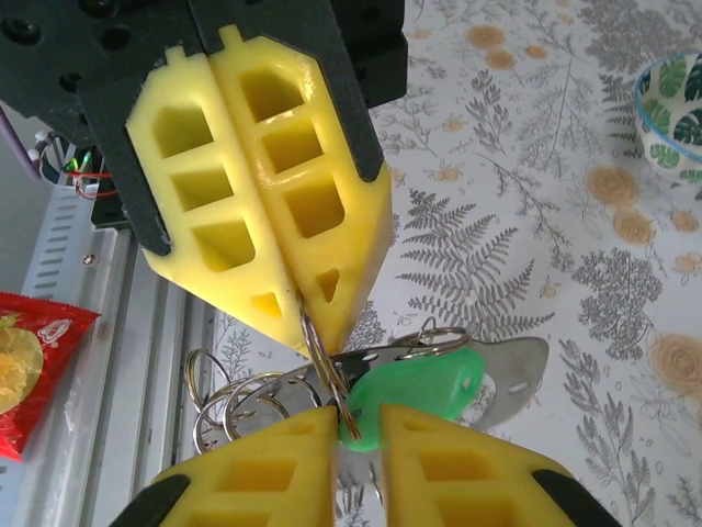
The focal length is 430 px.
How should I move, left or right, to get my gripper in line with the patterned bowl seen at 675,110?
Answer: right
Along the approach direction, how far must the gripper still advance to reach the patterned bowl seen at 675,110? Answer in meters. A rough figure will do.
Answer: 0.30 meters
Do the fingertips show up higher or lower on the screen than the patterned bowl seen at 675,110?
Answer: lower
